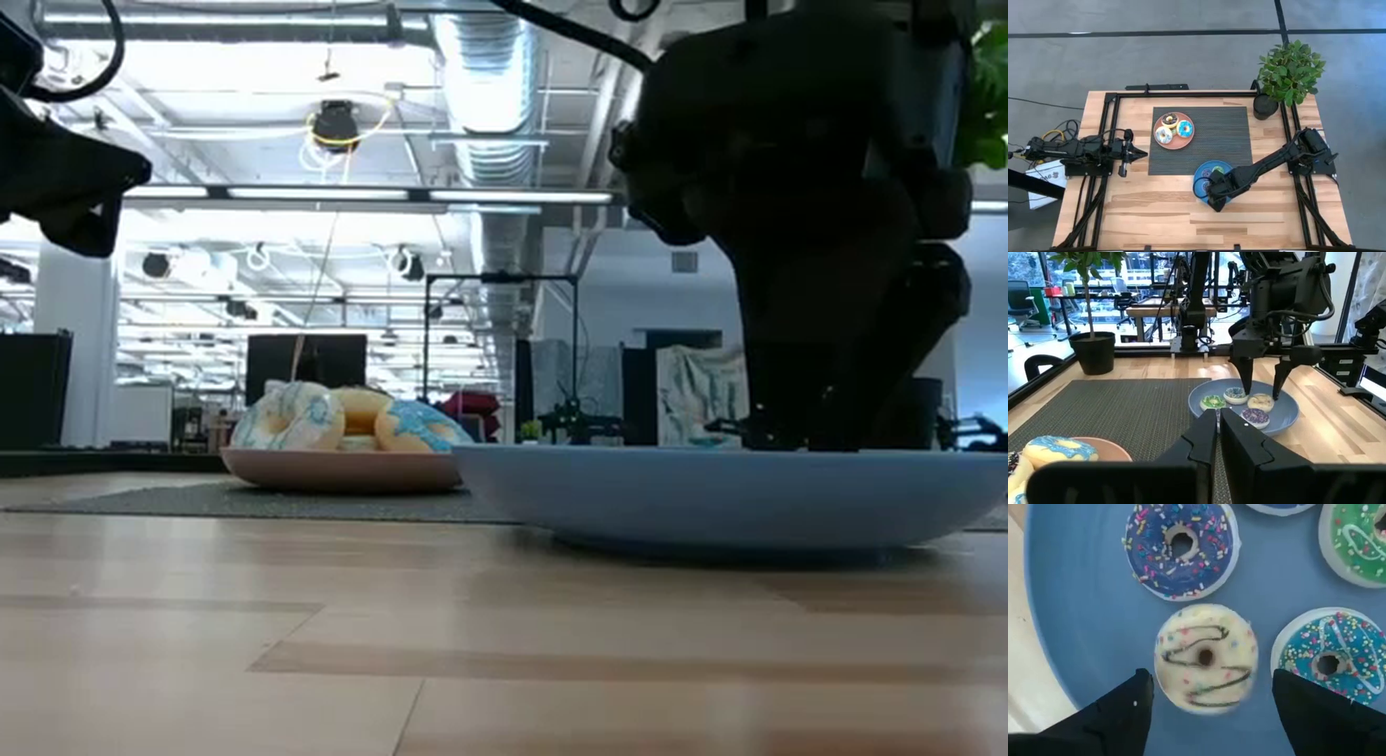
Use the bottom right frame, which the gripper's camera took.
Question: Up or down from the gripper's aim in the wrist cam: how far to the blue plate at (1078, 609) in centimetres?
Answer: Up: 2.5 centimeters

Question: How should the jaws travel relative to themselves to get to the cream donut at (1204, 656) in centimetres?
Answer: Left: 0.3 centimeters; up: 0.7 centimeters; forward: 0.8 centimeters

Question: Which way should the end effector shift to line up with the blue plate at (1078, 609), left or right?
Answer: Left

